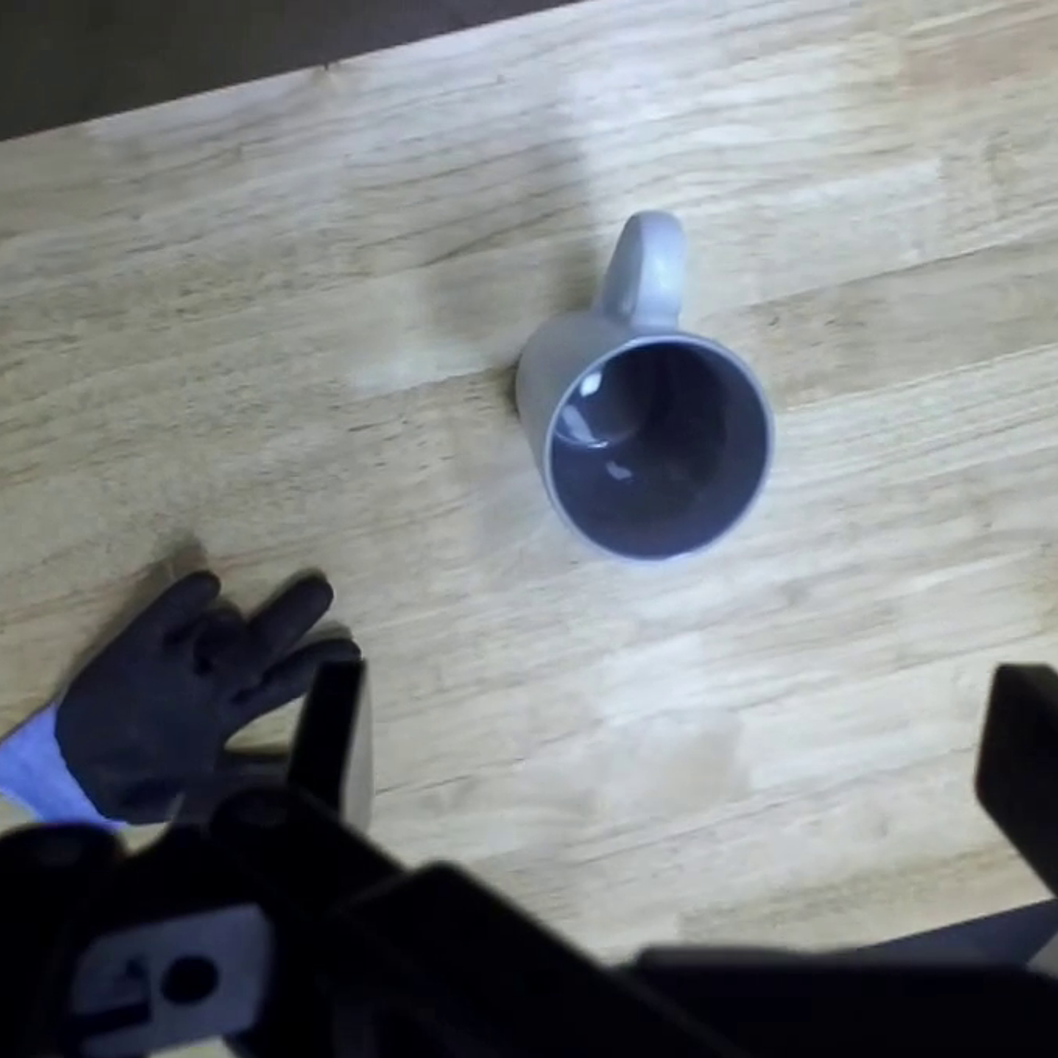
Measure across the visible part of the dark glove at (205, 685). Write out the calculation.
True span ≈ 12.5 cm
Edges: (60, 750), (298, 644)
Span in pixels = sqrt((298 - 60)^2 + (750 - 644)^2) = 261 px
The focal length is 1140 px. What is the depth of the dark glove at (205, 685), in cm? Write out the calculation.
Distance from the camera = focal length * true span / span in pixels = 1140 * 12.5 / 261 = 54.6 cm
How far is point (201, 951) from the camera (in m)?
0.114
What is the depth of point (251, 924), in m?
0.110
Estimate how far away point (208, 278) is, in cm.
49.2
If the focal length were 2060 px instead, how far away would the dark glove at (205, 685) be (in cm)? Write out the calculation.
Distance from the camera = focal length * true span / span in pixels = 2060 * 12.5 / 261 = 98.7 cm
